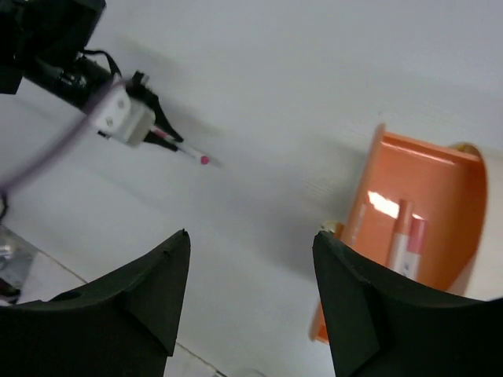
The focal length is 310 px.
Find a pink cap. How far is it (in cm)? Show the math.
Position in the image: (418, 225)
Endpoints: (414, 252), (419, 219)
Span in the image = √((419 - 414)² + (252 - 219)²) = 33 px
Real span ≈ 2.9 cm
Distance = focal length × real span / span in the image = 310 × 2.9 / 33 = 27.2 cm
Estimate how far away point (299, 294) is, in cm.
47.5
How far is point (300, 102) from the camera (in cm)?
47.9
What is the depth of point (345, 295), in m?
0.10
